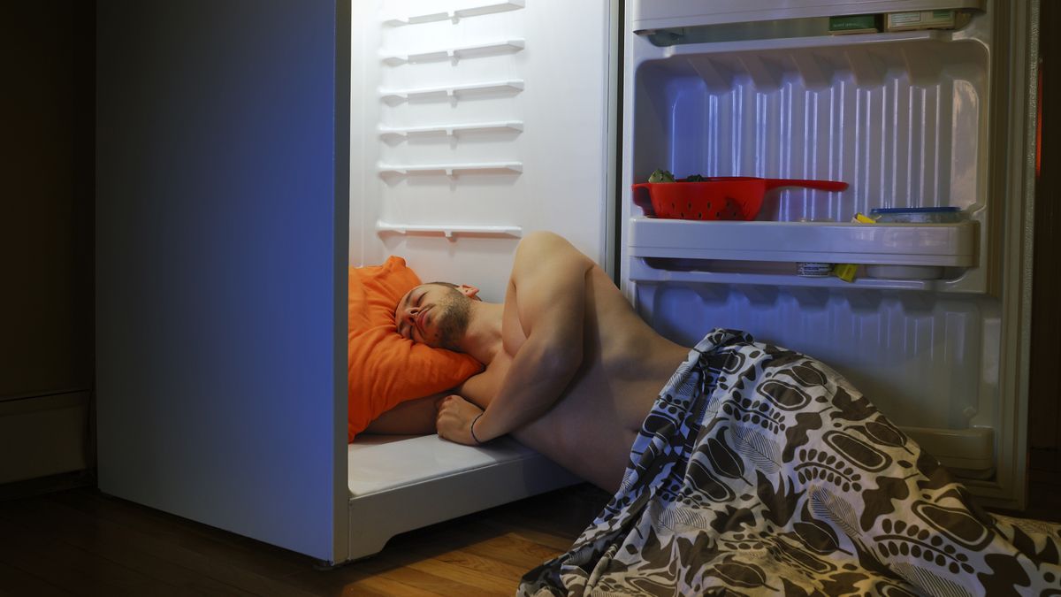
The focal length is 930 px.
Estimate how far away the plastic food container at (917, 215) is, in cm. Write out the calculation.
Endpoints: (869, 214), (964, 215)
True size ≈ 19.3 cm
Size in the image = sqrt((964 - 869)^2 + (215 - 214)^2) = 95 px
Distance from the camera = focal length * true size / size in the image = 930 * 19.3 / 95 = 188.9 cm
